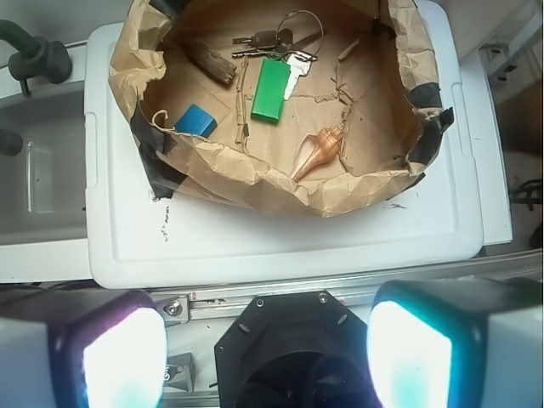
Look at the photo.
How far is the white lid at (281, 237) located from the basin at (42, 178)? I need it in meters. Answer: about 0.274 m
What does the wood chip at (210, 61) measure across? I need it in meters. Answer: about 0.025 m
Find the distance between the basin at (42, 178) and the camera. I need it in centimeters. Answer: about 30.0 cm
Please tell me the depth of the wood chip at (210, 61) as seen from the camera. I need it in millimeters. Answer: about 291 mm
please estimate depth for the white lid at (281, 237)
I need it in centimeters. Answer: about 28.7 cm
